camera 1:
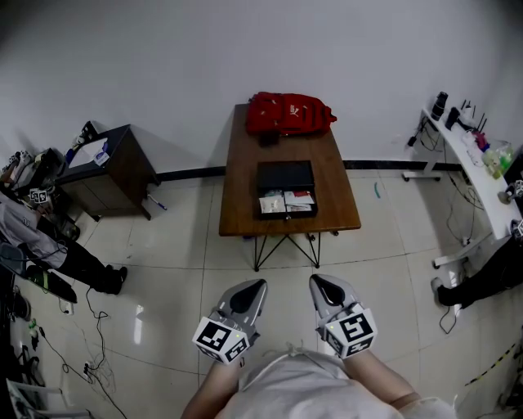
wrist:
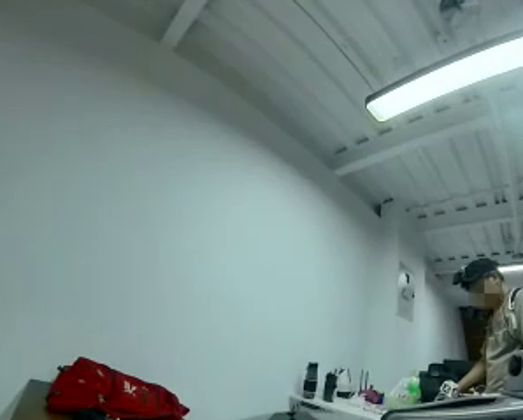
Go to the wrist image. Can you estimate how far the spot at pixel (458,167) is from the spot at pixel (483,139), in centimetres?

40

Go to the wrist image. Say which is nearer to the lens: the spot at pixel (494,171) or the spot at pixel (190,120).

spot at pixel (190,120)

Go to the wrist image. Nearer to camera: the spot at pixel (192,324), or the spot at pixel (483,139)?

spot at pixel (192,324)

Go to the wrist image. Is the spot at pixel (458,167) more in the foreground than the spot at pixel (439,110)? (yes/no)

no

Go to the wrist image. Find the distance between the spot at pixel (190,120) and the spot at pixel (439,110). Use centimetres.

177

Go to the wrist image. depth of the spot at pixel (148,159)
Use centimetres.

138

